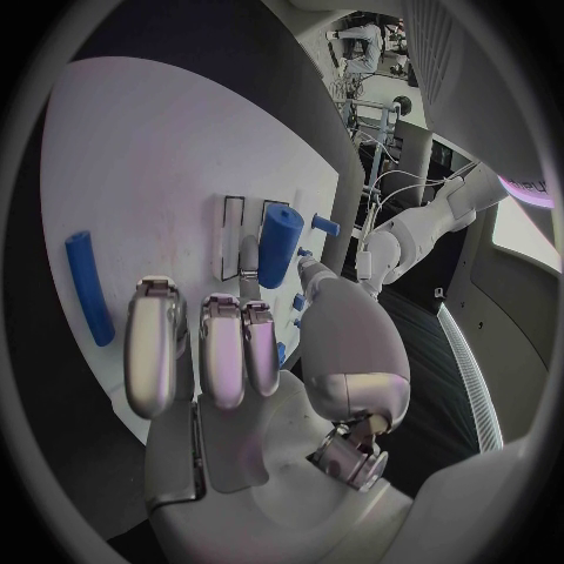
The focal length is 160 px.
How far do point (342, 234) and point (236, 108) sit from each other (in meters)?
0.451

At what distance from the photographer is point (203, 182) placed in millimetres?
97

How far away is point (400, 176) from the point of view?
0.980 m

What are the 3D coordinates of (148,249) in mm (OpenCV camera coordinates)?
(-82, -16, 80)

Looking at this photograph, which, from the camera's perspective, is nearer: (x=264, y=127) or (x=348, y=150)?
(x=264, y=127)

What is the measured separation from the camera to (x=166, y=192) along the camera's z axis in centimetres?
7.8

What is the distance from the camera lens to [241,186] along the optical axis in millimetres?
124

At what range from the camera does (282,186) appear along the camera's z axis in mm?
166

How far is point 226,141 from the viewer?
9.7cm

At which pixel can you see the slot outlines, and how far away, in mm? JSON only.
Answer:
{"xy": [233, 222], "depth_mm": 118}

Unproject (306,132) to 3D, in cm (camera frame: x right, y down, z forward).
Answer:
(3.6, -15.4, 16.7)

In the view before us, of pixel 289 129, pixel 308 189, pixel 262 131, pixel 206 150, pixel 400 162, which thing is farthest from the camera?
pixel 400 162

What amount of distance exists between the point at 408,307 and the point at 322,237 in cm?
263.5

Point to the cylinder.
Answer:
[277,243]

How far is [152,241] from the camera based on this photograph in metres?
0.080

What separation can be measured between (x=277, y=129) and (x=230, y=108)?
5.8 cm

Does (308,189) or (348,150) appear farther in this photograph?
(348,150)

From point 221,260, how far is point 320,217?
0.173 m

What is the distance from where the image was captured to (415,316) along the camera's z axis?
1.840 m
